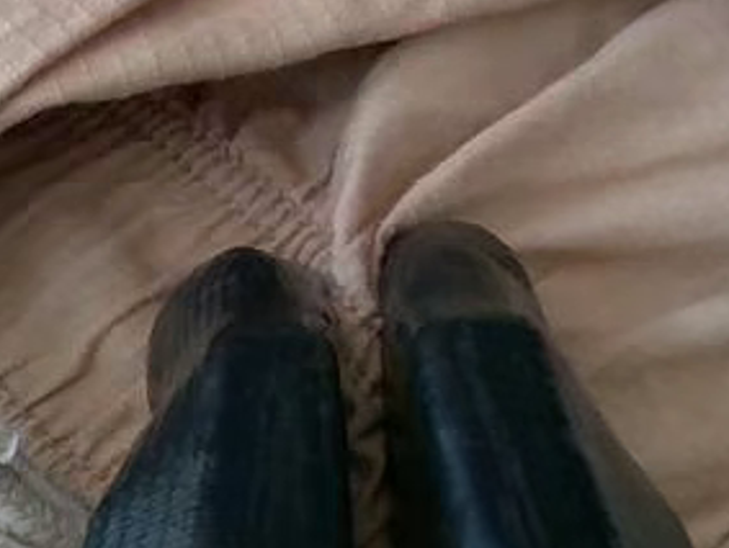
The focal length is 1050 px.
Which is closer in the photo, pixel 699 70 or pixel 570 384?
pixel 570 384

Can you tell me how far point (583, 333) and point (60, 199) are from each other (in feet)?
0.174

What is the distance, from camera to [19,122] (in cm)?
9.3

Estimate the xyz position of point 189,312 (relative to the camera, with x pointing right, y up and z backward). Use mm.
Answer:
(-13, -3, -80)

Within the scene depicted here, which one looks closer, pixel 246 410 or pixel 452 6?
pixel 246 410

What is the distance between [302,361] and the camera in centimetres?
7.1

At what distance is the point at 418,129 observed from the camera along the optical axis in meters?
0.107

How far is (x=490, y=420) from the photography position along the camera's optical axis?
0.066 m

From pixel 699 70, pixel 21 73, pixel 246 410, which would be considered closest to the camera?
pixel 246 410

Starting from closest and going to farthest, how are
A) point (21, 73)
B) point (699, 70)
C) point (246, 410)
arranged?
point (246, 410)
point (21, 73)
point (699, 70)

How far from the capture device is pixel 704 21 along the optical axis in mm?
115

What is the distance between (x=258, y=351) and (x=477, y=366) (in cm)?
1.5

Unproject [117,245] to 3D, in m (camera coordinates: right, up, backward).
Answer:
(-0.025, 0.003, -0.103)

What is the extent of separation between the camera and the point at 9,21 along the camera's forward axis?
0.094m

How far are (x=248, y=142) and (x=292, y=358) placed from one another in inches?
1.70

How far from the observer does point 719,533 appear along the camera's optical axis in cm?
9.8

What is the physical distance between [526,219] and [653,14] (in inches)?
1.12

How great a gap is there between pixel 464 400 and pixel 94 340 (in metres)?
0.044

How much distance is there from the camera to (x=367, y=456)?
0.268 ft

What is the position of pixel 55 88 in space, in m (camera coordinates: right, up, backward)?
(-0.028, 0.017, -0.094)

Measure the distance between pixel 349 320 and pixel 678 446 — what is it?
3.4cm

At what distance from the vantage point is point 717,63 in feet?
0.374

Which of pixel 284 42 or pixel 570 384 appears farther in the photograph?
pixel 284 42
